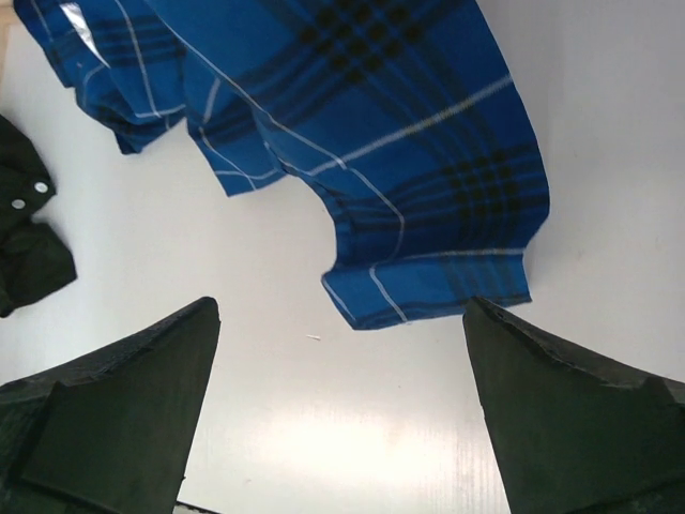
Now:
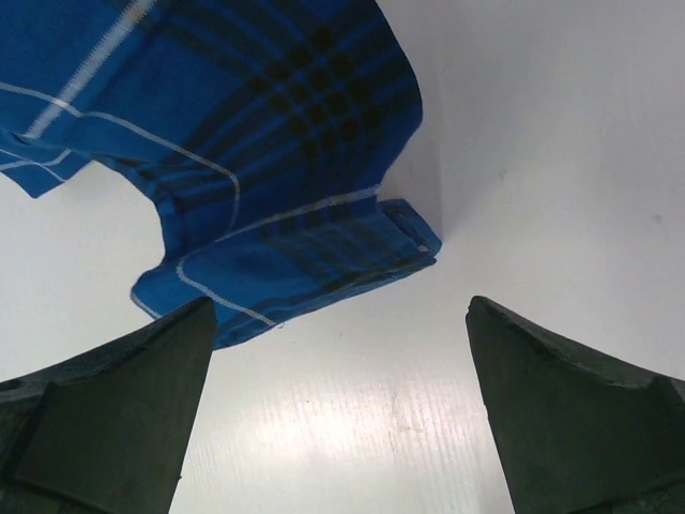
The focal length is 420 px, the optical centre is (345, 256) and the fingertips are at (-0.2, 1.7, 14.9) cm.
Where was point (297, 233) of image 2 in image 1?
[464, 265]
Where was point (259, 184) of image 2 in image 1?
[421, 227]
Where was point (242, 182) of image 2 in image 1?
[407, 223]
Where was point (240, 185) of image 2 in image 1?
[404, 224]
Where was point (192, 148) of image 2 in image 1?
[388, 196]
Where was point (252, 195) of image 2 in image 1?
[414, 233]
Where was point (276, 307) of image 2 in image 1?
[417, 309]
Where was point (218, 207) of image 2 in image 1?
[387, 235]
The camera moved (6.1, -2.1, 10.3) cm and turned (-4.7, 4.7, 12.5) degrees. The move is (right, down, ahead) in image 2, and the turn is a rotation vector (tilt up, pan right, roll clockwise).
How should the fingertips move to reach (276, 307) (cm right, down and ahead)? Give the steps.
Same point in image 1: (417, 309)
Lens distortion: small
Without the rotation = (417, 309) rotated by (4.7, -4.7, -12.5) degrees = (388, 261)
Shift in x = 388 − 276 = 112 px
Pixels from centre = 388 − 345 = 43 px
Depth = (focal length × move right − pixels from centre × move ahead) ÷ shift = (420 × 6.1 − 43 × 10.3) ÷ 112 = (2562 − 442.9) ÷ 112 = 2119.1 ÷ 112 = 18.9 cm
Right of the camera = (x − centre x) × depth ÷ focal length = (276 − 345) × 18.9 ÷ 420 = -3.1 cm
Down from the camera = (y − centre y) × depth ÷ focal length = (307 − 256) × 18.9 ÷ 420 = 2.3 cm
From the fingertips = (right, down, depth) − fingertips = (-3.1, 2.3, 18.9) − (-0.2, 1.7, 14.9) = (-2.9, 0.6, 4.0) cm
Is that point where the fingertips would close? no
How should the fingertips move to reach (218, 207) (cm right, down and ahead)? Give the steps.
Same point in image 1: (387, 235)
Lens distortion: small
Without the rotation = (387, 235) rotated by (4.7, -4.7, -12.5) degrees = (344, 196)
Shift in x = 344 − 218 = 126 px
Pixels from centre = 344 − 345 = -1 px
Depth = (focal length × move right − pixels from centre × move ahead) ÷ shift = (420 × 6.1 − (-1) × 10.3) ÷ 126 = (2562 − (-10.3)) ÷ 126 = 2572.3 ÷ 126 = 20.4 cm
Right of the camera = (x − centre x) × depth ÷ focal length = (218 − 345) × 20.4 ÷ 420 = -6.2 cm
Down from the camera = (y − centre y) × depth ÷ focal length = (207 − 256) × 20.4 ÷ 420 = -2.4 cm
From the fingertips = (right, down, depth) − fingertips = (-6.2, -2.4, 20.4) − (-0.2, 1.7, 14.9) = (-6.0, -4.1, 5.5) cm
Is that point where the fingertips would close? no
